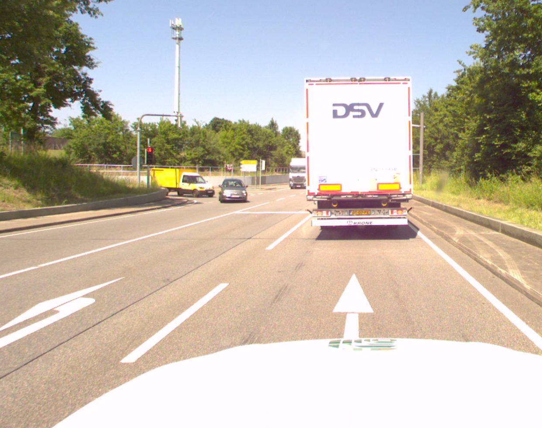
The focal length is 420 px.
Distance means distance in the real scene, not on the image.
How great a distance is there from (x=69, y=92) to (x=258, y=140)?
163ft

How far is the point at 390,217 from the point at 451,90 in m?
23.7

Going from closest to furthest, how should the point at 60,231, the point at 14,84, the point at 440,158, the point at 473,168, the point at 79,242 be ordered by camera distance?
1. the point at 79,242
2. the point at 60,231
3. the point at 473,168
4. the point at 14,84
5. the point at 440,158

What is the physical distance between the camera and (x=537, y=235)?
7635mm

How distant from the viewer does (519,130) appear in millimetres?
15445

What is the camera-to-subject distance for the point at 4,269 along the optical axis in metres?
8.48

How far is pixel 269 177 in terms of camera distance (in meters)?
72.3

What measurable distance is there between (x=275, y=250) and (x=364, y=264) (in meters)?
2.47

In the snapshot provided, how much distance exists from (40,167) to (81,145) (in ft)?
124

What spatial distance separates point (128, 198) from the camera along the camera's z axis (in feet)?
75.2

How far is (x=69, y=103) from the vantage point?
103ft

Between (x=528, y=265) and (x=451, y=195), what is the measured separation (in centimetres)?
1674

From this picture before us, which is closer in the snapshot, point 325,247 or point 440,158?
point 325,247

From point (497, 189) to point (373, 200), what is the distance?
6608 millimetres

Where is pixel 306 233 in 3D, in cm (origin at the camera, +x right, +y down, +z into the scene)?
(107, 52, 1199)

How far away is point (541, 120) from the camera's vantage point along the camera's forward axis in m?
14.2

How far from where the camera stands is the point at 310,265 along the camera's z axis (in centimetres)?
757

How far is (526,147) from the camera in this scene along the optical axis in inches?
590

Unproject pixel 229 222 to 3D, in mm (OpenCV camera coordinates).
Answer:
(-1315, 271, 15614)

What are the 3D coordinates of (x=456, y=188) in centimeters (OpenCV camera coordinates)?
(1027, -134, 2166)

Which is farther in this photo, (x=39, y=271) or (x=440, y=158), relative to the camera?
(x=440, y=158)

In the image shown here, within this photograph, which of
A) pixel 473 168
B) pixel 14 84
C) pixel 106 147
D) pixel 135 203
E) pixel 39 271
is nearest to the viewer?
pixel 39 271
